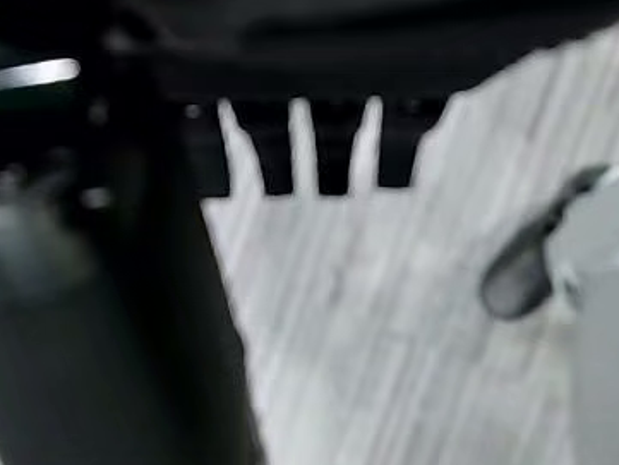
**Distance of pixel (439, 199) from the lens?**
0.599 m

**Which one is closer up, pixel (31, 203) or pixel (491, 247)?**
pixel (31, 203)

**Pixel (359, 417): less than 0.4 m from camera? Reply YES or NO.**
NO

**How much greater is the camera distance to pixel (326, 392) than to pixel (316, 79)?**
0.584 m

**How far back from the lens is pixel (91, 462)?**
0.069 m

